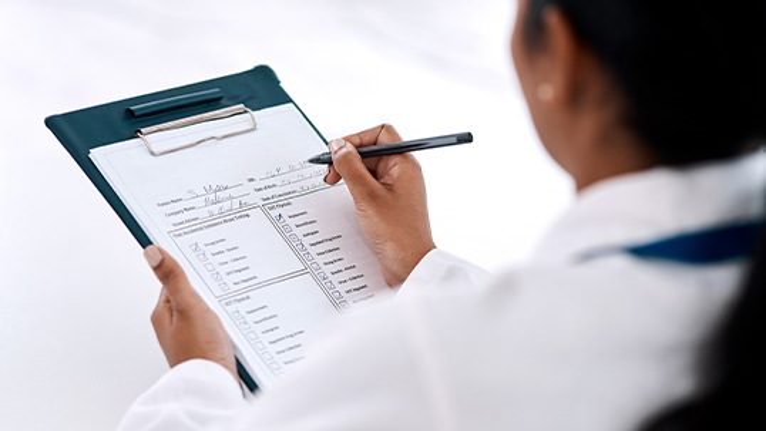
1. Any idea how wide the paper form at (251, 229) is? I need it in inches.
8.3in
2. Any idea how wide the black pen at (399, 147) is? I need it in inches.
0.4in
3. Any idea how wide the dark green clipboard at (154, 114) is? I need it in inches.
7.8in
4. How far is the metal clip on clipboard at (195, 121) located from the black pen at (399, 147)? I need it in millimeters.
186mm
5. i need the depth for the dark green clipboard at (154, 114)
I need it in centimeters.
109.7cm
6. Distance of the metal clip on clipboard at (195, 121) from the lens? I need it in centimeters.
110.0cm
